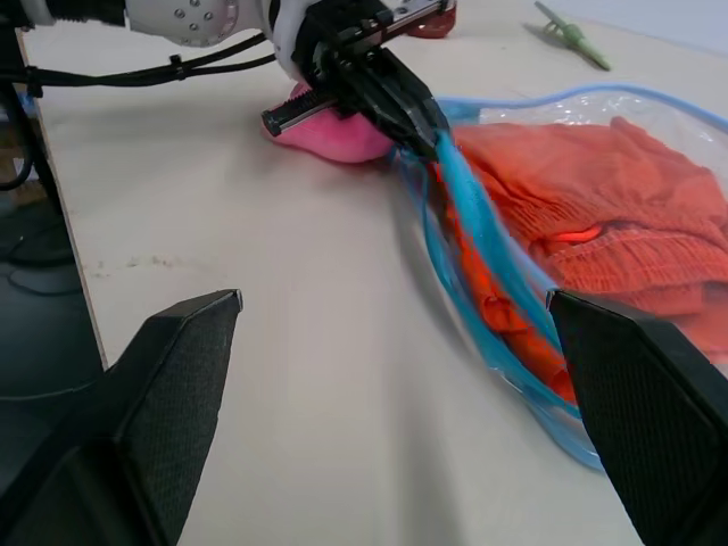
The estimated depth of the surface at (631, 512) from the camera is 7.2 centimetres.
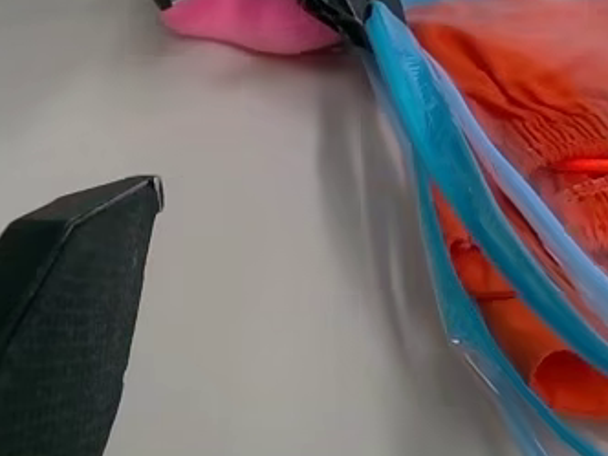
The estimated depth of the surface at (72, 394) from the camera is 7.5 centimetres.
